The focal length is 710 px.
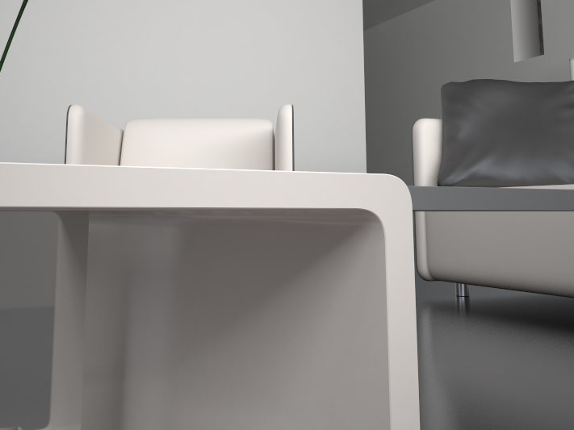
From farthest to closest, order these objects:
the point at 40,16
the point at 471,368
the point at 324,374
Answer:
the point at 40,16 → the point at 471,368 → the point at 324,374

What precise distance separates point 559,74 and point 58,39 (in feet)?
11.7

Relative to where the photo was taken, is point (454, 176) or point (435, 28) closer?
point (454, 176)

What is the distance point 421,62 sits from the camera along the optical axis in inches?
263

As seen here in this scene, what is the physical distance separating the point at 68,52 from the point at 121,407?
149 inches

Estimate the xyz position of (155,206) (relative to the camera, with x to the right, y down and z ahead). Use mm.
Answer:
(-50, -3, 271)

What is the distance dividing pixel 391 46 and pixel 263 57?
2.83 metres

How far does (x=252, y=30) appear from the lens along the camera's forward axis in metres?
4.62

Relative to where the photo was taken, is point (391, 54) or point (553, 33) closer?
point (553, 33)

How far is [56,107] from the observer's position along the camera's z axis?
407cm

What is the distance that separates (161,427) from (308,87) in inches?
172

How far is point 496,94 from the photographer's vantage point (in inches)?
107

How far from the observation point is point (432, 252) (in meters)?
2.67

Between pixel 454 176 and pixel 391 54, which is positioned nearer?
pixel 454 176

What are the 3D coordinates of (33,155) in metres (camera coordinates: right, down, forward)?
(-1.46, -0.34, 4.02)

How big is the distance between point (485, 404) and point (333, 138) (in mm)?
3786

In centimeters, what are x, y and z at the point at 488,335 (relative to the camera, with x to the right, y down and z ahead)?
(49, 29, 186)

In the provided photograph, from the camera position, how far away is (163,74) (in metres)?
4.35

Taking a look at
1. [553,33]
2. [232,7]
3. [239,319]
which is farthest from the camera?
[553,33]

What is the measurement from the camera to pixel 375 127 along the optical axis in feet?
24.4

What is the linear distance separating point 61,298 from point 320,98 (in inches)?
171

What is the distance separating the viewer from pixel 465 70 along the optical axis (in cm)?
615

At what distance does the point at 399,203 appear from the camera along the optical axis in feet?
1.07
